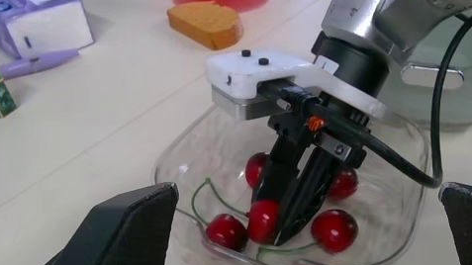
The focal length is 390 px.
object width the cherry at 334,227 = 3 centimeters
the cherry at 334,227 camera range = 26 centimeters
